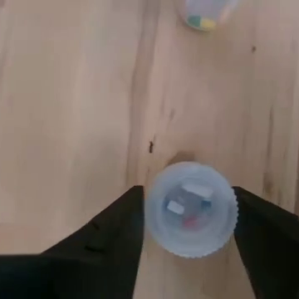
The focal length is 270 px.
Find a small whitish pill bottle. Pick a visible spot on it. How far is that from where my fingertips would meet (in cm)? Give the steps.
Where the fingertips would meet: pixel (190, 196), depth: about 10.9 cm
Small whitish pill bottle: pixel (191, 208), depth: about 9.1 cm
Forward = object depth - fingertip depth = 9.1 - 10.9 = -1.8 cm
Right of the fingertips: about -0.1 cm
Down from the fingertips: about 0.1 cm
Total distance = sqrt(forward^2 + right^2 + down^2) = sqrt((-1.8)^2 + (-0.1)^2 + 0.1^2) = 1.8 cm
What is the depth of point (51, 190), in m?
0.16
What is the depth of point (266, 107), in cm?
16.0
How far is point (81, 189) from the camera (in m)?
0.16
